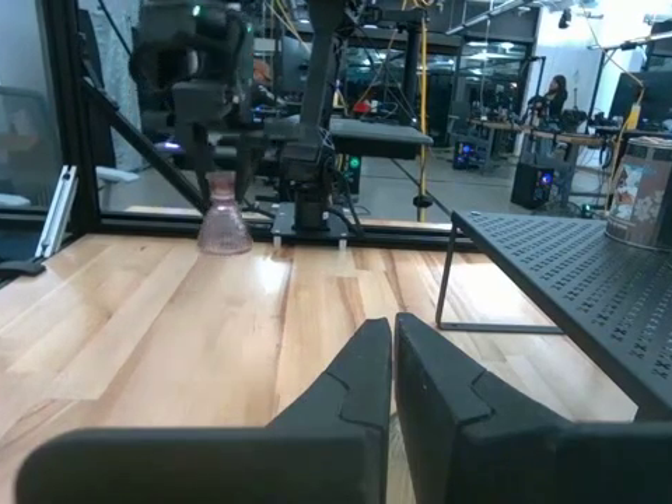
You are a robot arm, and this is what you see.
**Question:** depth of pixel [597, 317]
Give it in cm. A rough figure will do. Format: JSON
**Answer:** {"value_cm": 25}

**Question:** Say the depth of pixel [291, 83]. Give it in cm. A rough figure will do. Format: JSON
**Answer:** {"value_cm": 362}

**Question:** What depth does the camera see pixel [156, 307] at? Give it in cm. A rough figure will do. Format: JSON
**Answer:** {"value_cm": 52}

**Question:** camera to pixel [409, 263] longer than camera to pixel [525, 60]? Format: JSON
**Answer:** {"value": false}

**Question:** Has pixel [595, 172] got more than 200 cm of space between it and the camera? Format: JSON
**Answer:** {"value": true}

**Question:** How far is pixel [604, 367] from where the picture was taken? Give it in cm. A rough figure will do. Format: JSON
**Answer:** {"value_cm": 22}

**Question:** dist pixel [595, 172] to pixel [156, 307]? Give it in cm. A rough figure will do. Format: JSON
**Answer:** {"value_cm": 491}

